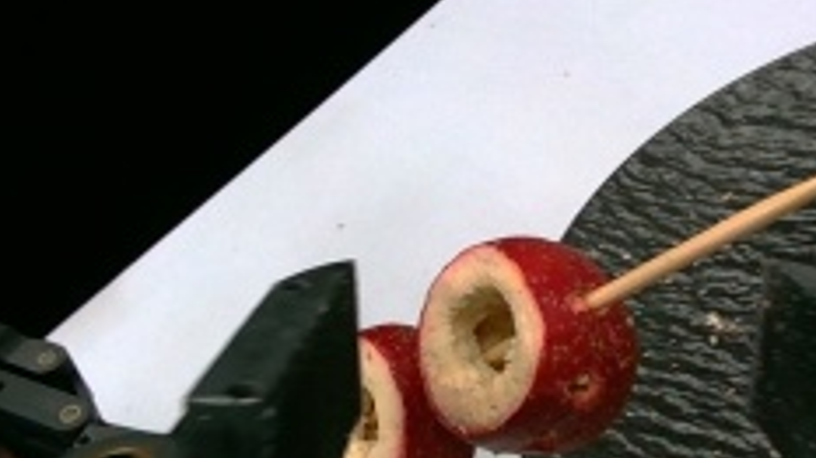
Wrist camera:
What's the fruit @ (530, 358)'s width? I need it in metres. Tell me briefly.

The estimated width of the fruit @ (530, 358) is 0.032 metres.

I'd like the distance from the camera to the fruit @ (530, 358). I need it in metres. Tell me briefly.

From the lens, the fruit @ (530, 358) is about 0.108 metres away.

